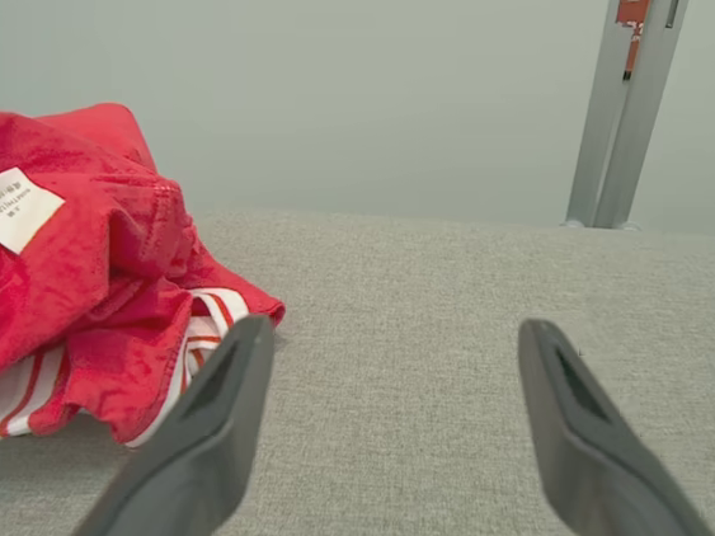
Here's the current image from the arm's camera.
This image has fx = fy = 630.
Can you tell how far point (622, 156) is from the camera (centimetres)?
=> 71.7 centimetres
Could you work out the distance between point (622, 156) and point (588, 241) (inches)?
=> 13.8 inches
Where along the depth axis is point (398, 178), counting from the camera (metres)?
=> 0.749 metres
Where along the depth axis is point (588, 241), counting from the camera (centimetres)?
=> 42.1 centimetres
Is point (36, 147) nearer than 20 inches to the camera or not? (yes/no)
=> yes
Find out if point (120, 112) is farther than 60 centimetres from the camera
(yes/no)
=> no
